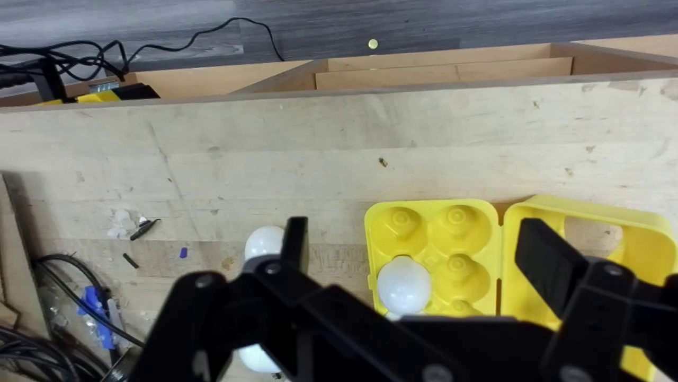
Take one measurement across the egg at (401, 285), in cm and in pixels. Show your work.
True span ≈ 4.3 cm
Edges: (377, 289), (431, 281)
Apparent span = sqrt((431 - 377)^2 + (289 - 281)^2) = 55 px
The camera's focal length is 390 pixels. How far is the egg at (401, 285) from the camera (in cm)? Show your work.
Distance from the camera = focal length * true span / apparent span = 390 * 4.3 / 55 = 30.5 cm
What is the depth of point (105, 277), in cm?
43.7
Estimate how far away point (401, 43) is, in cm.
116.4
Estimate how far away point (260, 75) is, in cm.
114.1
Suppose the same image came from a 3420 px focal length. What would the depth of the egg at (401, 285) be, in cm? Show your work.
Distance from the camera = focal length * true span / apparent span = 3420 * 4.3 / 55 = 267.4 cm
